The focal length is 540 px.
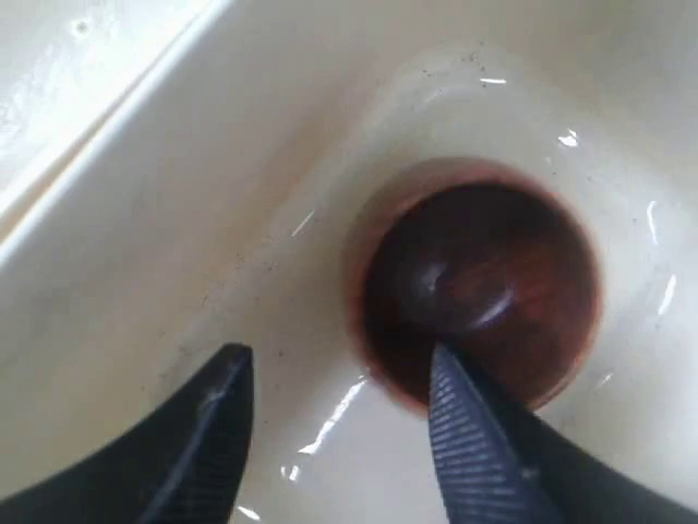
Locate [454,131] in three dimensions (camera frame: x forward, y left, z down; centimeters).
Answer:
(22.2, -4.4, -4.4)

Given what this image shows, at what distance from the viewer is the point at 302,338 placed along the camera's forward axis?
221 millimetres

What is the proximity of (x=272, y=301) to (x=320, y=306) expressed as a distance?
20mm

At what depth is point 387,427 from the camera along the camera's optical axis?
0.722ft

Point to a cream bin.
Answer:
(163, 164)

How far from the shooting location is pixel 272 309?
221mm

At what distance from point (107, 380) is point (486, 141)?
0.595 ft

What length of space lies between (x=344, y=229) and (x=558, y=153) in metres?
0.093

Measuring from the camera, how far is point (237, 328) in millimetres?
220

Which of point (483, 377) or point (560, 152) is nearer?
point (483, 377)

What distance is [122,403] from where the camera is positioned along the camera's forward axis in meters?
0.218

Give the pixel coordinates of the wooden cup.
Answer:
(479, 289)

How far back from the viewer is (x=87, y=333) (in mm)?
216

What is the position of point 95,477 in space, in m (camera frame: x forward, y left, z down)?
(0.068, 0.031, 0.030)

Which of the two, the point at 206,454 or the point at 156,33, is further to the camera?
the point at 156,33

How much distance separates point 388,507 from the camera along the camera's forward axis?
0.723 ft

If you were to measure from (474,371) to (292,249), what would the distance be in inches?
5.09

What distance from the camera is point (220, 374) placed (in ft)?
0.324
